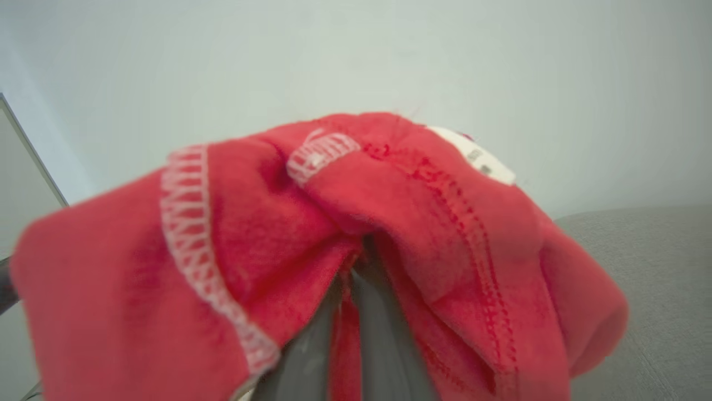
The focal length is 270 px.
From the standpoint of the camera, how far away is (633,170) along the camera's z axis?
0.491 meters

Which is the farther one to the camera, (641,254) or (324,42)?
(324,42)

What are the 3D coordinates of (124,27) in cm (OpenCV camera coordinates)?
(-48.7, -41.1, 54.1)

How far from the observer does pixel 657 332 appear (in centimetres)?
25.5

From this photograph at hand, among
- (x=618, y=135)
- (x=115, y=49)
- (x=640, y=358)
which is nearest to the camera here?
(x=640, y=358)

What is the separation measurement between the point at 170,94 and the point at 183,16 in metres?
0.163

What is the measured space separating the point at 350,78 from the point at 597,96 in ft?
1.422

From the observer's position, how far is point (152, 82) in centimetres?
58.8

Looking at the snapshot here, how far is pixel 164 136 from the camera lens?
0.648 meters

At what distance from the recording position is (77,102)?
25.45 inches

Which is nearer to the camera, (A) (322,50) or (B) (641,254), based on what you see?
(B) (641,254)

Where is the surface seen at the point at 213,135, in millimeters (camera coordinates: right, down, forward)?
(-327, -202, 621)

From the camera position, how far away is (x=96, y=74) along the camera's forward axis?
0.603 metres

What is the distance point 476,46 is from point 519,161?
22.3cm

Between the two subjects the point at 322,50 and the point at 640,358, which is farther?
the point at 322,50

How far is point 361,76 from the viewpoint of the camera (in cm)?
50.8

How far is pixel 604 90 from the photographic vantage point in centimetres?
44.3

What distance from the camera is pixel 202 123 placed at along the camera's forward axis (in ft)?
2.012

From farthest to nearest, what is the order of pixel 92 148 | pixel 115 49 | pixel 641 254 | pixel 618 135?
pixel 92 148, pixel 115 49, pixel 618 135, pixel 641 254

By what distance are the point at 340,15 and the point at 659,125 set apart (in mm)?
590

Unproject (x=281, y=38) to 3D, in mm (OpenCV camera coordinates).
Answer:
(-140, -344, 502)

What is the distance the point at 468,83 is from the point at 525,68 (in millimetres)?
93

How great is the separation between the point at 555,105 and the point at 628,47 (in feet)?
0.423
